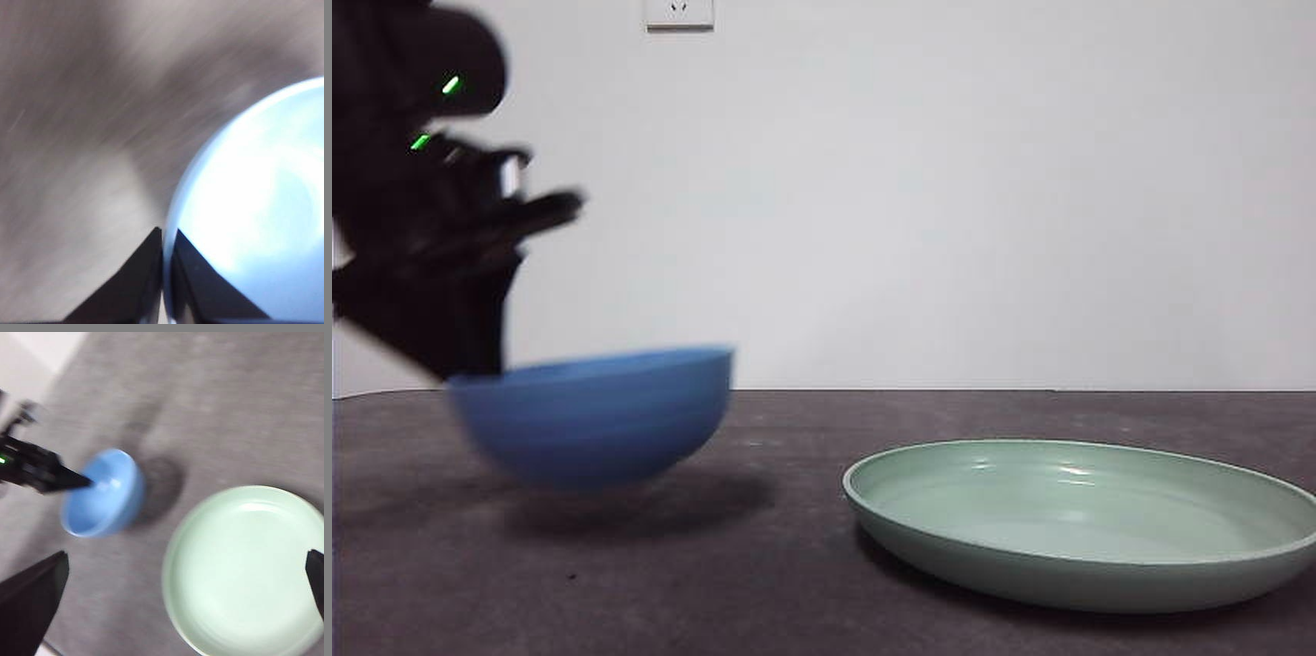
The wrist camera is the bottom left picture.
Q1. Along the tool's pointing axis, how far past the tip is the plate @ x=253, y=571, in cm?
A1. 20.5

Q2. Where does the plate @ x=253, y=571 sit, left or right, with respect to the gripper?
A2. right

